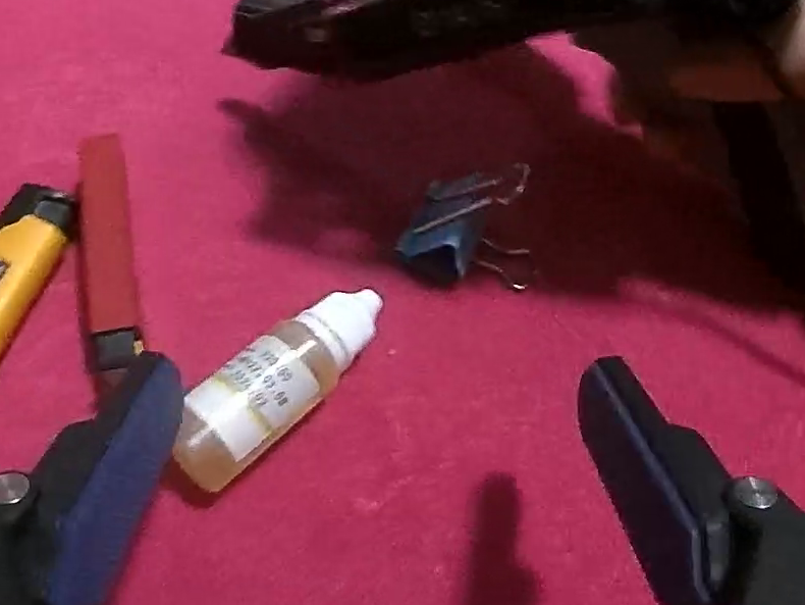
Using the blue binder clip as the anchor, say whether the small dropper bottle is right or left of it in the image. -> left
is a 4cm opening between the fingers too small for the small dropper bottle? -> no
